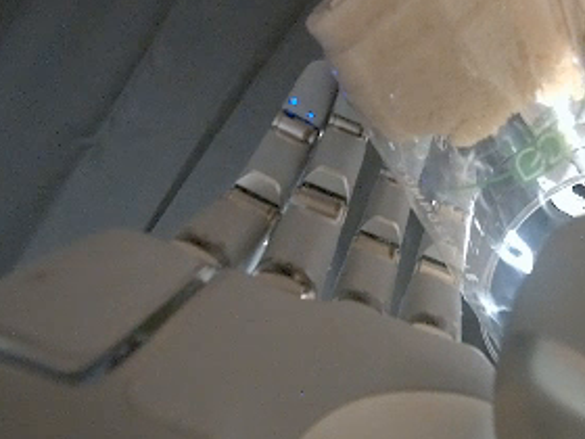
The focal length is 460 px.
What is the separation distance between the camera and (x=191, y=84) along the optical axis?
498 mm

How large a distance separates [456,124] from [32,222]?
0.481 metres

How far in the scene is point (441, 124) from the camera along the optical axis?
0.355ft

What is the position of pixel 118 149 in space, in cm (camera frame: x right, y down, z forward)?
(-15.7, -6.4, 50.2)

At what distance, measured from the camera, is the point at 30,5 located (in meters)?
0.437

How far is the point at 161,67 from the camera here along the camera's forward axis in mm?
484

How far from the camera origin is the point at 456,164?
0.365 feet

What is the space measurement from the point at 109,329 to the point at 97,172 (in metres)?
0.468

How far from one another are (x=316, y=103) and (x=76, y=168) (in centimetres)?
41.4

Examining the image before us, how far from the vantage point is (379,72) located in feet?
0.352

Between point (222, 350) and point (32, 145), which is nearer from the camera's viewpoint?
point (222, 350)

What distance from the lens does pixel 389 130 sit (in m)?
0.113

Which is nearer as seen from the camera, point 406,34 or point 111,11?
point 406,34

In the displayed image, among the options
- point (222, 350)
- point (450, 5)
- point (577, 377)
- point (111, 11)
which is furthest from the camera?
point (111, 11)

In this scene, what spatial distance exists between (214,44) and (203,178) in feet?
0.429

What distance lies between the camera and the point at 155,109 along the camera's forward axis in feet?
1.633

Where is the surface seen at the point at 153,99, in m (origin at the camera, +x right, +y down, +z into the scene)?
(-0.125, -0.109, 0.493)

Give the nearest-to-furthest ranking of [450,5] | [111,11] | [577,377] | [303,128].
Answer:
[577,377]
[450,5]
[303,128]
[111,11]

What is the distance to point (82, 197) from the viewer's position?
0.511 metres

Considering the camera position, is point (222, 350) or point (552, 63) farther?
point (552, 63)

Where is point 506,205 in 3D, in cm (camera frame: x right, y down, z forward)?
(5.4, -0.3, 10.8)
